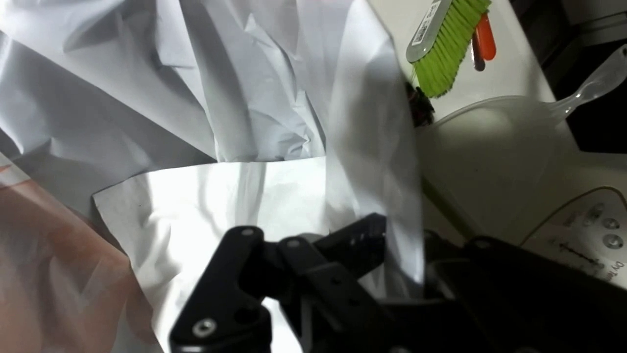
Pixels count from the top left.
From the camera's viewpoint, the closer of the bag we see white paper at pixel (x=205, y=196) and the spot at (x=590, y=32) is the bag we see white paper at pixel (x=205, y=196).
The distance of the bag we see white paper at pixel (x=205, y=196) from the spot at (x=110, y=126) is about 9.8 centimetres.
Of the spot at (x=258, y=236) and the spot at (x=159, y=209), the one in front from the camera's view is the spot at (x=258, y=236).
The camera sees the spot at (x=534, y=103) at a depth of 47.0 centimetres.
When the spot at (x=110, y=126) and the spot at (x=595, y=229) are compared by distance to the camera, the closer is the spot at (x=110, y=126).
